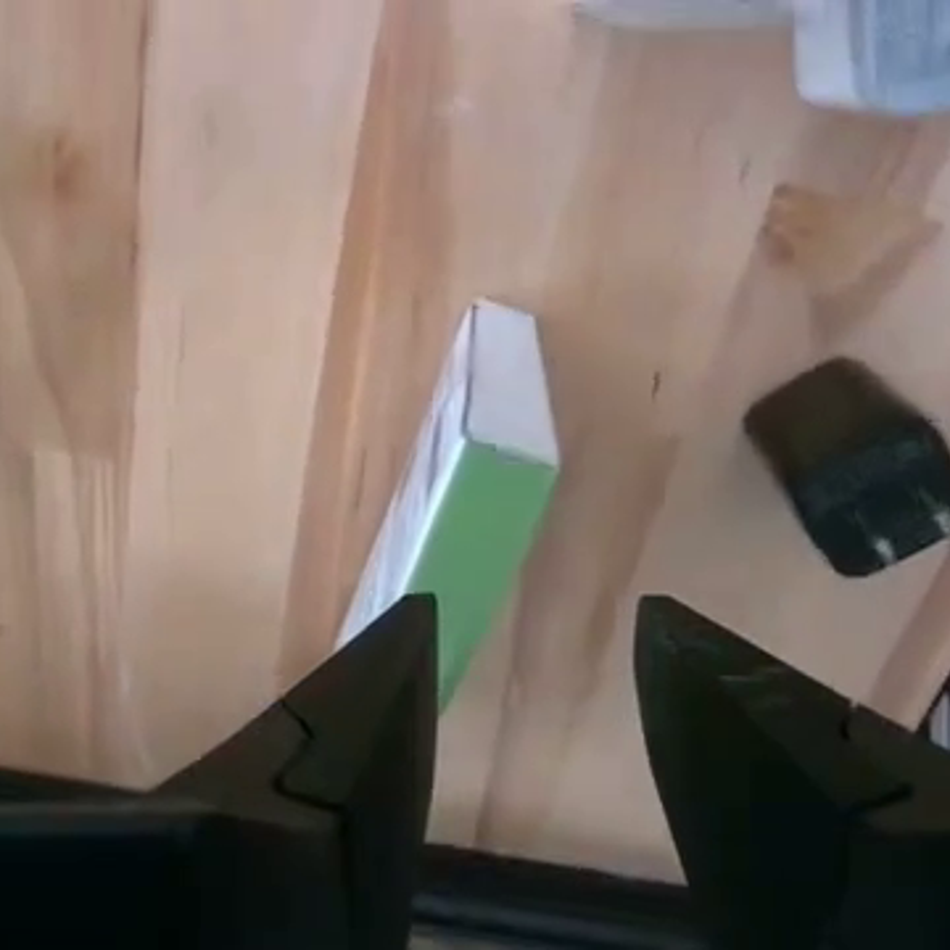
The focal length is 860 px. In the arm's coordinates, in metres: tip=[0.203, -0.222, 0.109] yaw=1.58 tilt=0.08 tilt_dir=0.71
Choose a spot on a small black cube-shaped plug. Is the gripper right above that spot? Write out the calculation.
Small black cube-shaped plug: at (856, 463)
Spot straight below the gripper: (481, 388)
Offset right in the image: about 0.070 m
Offset up in the image: about -0.002 m
Image right, in the arm's axes = (cos(yaw), sin(yaw)) = (cos(1.58), sin(1.58)) = (-0.009, 1.000)
Image up, in the arm's axes = (-sin(yaw), cos(yaw)) = (-1.000, -0.009)
Move = offset right * image right + offset up * image up = 0.070 * (-0.009, 1.000) + (-0.002) * (-1.000, -0.009) = (0.001, 0.070) m
Target = tip + move = (0.203, -0.222) + (0.001, 0.070) = (0.204, -0.152) m
Distance to move = sqrt(0.001^2 + 0.070^2) = 0.070 m
Lined up (within 0.02 m)? 0.070 >= 0.02, so no
